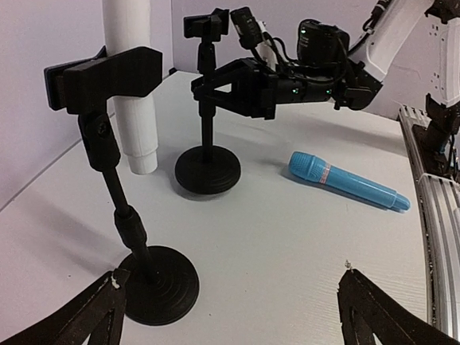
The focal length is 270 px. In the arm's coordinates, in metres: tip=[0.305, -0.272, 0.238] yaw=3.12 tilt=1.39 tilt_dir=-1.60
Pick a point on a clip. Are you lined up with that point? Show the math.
Clip: at (104, 79)
Going straight down, the gripper lands: below the picture
Gap right in the picture ≈ -0.078 m
Gap up in the picture ≈ 0.101 m
Picture right, in the arm's axes = (cos(yaw), sin(yaw)) = (cos(3.12), sin(3.12)) = (-1.000, 0.022)
Picture up, in the arm's axes = (-sin(yaw), cos(yaw)) = (-0.022, -1.000)
Move = gap right × picture right + gap up × picture up = -0.078 × (-1.000, 0.022) + 0.101 × (-0.022, -1.000) = (0.076, -0.103) m
Goal = tip + move = (0.305, -0.272) + (0.076, -0.103) = (0.381, -0.375) m
Distance to move = √(0.076² + (-0.103)²) = 0.128 m
Lined up (within 0.02 m)? 0.128 ≥ 0.02, so no
